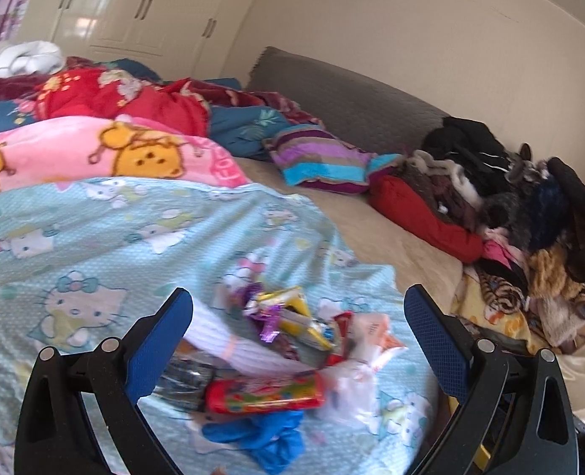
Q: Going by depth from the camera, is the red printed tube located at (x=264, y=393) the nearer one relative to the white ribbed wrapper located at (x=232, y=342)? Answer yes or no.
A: yes
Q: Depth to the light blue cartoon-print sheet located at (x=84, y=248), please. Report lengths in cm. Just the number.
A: 24.7
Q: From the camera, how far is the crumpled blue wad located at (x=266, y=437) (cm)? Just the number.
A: 14.4
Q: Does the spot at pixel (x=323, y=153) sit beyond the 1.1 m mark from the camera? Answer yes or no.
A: no
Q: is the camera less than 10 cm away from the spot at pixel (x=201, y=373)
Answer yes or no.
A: no
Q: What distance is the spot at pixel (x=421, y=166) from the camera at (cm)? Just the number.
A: 93.5
